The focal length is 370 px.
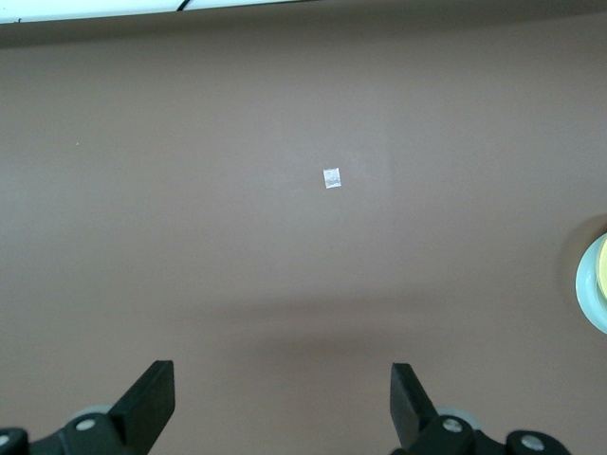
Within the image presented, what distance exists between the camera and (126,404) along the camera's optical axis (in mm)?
116

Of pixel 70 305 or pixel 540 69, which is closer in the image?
pixel 540 69

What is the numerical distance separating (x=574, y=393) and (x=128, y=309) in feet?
2.387

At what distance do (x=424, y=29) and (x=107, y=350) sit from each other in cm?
72.8

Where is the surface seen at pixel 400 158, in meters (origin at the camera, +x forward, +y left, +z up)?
(0.575, -0.148, 0.114)

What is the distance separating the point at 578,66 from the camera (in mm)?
558

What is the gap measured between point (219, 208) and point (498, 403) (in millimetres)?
543

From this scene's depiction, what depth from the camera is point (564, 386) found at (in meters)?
0.574

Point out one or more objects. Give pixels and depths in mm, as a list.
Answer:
- white tag (331,178): 581 mm

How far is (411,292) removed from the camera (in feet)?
1.907

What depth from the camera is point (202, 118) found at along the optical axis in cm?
58.8

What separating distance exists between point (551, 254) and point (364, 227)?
0.964ft

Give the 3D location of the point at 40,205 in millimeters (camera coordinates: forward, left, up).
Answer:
(606, 443, 44)

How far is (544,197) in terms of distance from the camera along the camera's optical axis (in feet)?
1.859

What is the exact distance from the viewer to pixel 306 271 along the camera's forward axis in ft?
1.931

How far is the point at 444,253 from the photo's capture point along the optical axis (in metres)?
0.577

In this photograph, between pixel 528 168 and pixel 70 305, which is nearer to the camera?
pixel 528 168
